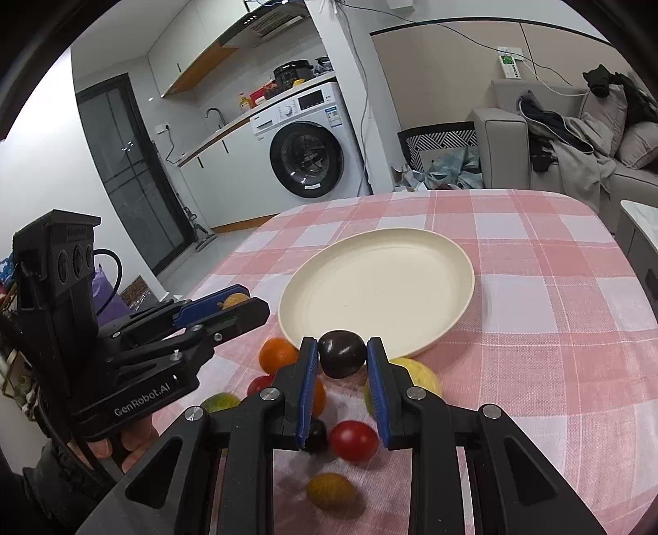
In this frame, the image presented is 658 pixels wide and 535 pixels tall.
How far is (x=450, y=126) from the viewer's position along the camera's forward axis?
129.5cm

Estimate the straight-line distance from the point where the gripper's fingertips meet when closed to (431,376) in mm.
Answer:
55

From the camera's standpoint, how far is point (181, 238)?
80.69 inches

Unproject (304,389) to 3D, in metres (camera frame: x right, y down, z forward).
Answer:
(-0.013, 0.037, 0.084)

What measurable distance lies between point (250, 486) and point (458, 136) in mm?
1820

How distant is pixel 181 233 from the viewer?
204.7 cm

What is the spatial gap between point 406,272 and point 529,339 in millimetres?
149

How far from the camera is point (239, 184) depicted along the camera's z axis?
172.5cm

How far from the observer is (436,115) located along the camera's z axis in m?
1.302

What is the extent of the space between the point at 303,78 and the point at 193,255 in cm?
179.1

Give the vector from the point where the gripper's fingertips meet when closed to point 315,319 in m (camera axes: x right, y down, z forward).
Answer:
(-0.028, -0.001, 0.127)

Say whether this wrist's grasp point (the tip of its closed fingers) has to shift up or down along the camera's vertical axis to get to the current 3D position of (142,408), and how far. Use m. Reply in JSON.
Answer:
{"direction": "down", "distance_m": 0.018}

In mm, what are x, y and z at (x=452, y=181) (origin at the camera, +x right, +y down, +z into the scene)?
(668, -619, 1309)

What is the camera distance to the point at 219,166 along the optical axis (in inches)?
66.00

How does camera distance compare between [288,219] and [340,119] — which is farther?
[340,119]

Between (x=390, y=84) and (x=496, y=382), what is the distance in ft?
5.943

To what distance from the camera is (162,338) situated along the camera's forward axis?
0.149 m

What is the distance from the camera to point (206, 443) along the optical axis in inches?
2.33

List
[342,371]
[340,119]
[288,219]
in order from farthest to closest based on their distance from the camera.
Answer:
[340,119] → [288,219] → [342,371]

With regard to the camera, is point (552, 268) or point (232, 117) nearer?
point (552, 268)

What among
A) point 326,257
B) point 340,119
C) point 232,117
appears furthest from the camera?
point 232,117

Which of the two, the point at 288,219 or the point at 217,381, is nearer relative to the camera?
the point at 217,381

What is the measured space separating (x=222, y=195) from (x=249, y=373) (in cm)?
207.3

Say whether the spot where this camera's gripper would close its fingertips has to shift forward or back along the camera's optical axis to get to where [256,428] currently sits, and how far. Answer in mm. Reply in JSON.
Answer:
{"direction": "back", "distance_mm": 67}

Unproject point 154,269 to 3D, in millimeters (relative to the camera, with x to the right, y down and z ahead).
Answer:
(-1706, -139, 1837)

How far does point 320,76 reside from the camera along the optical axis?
967mm

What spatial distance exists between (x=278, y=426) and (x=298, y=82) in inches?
63.15
